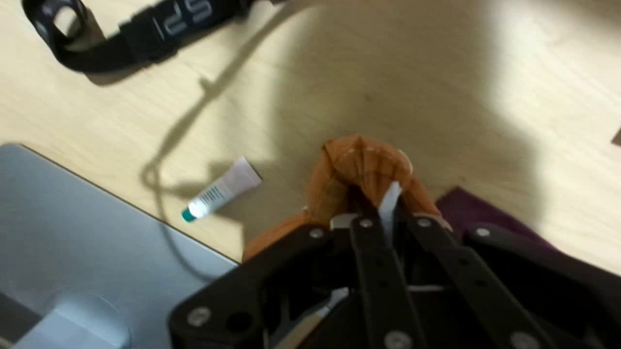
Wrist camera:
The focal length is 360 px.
Q: Estimate the camera's range to the white tag at [388, 198]. Answer in centimeters. Number only.
A: 14.7
Q: How far from the camera would you say the white tube at [226, 188] is (centimeters)? Number only.
A: 27.2
Q: From the camera's point of view, which is nearer: the brown doll at [362, 163] or the spot at pixel [179, 52]?
A: brown doll at [362, 163]
Q: Out of the spot at pixel [194, 249] and the spot at pixel [498, 166], which is closer in?
A: spot at pixel [498, 166]
